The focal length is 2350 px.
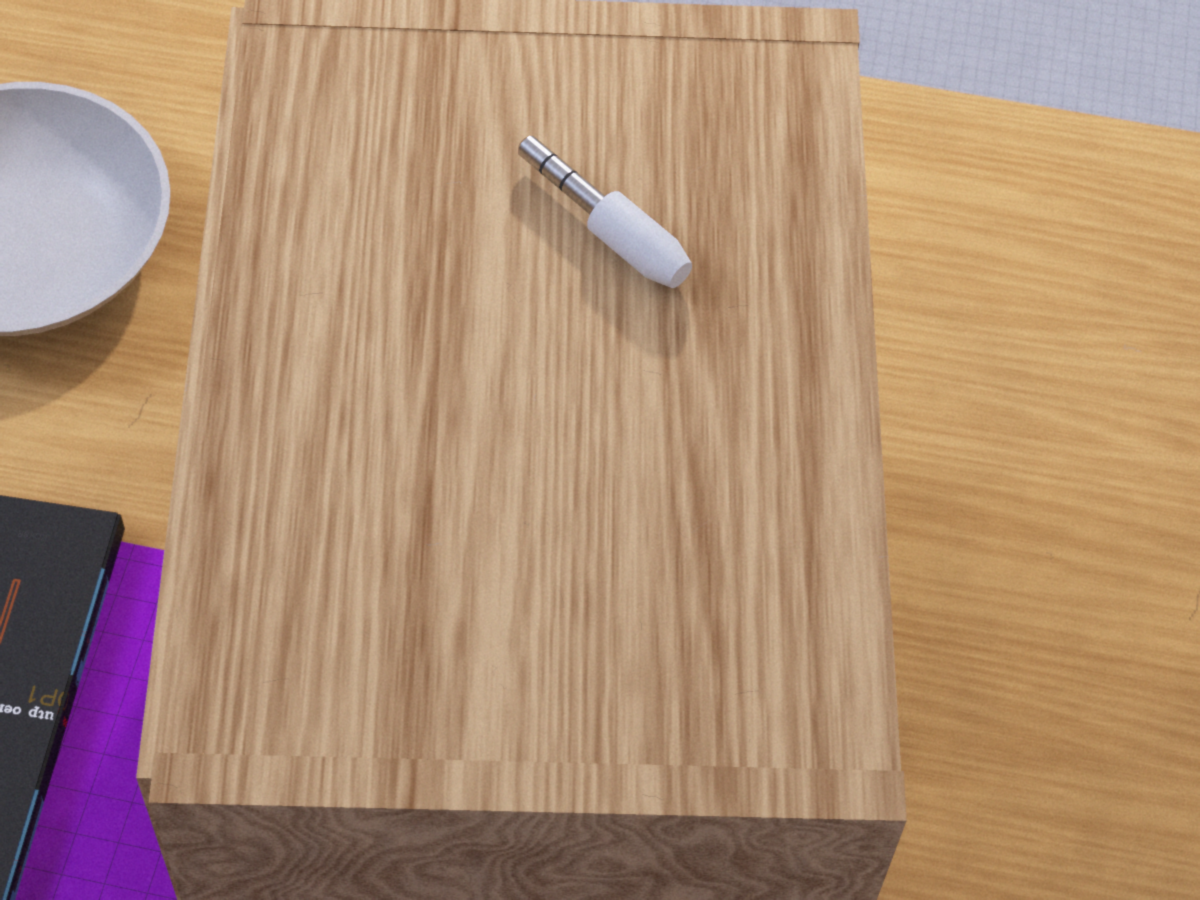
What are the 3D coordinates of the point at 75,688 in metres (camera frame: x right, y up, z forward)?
(-0.173, -0.079, 0.774)

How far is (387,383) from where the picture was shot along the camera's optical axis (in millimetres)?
579

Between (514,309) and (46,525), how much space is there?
10.63 inches

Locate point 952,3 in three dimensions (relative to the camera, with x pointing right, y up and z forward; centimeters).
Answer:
(32.2, 40.8, 214.2)

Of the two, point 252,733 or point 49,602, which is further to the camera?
point 49,602

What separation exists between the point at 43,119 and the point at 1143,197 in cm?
41.9

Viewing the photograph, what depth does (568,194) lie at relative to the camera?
0.604m

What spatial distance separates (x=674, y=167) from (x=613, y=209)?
0.103 feet

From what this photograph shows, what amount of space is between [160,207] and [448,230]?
0.272 m

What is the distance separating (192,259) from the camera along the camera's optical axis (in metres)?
0.870

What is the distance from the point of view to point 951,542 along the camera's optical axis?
818 millimetres

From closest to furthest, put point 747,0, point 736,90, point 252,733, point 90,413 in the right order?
point 252,733 → point 736,90 → point 90,413 → point 747,0

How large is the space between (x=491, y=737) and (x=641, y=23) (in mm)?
216

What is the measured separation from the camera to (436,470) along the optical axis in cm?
56.7

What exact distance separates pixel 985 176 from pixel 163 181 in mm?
311

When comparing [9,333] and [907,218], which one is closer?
[9,333]

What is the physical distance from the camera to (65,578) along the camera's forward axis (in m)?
0.786

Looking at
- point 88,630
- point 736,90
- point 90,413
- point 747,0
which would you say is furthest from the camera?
point 747,0

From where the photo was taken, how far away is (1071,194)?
90.0cm

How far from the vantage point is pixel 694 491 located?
1.858 ft

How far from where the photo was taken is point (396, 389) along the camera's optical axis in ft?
1.898

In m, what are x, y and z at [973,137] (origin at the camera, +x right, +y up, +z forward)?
(0.145, 0.122, 0.913)
